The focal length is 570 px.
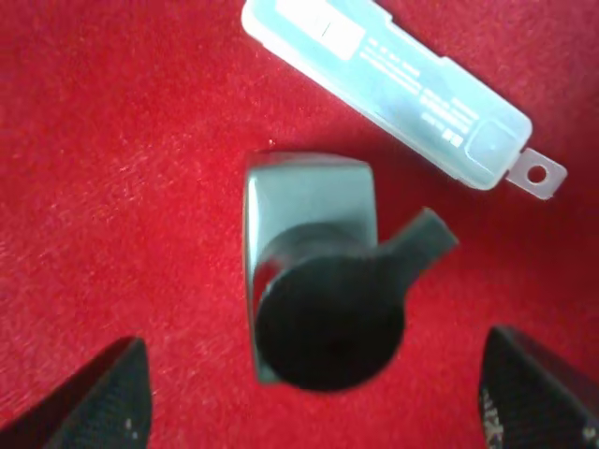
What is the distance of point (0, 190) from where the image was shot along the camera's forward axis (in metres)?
0.22

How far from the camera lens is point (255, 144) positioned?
0.23 m
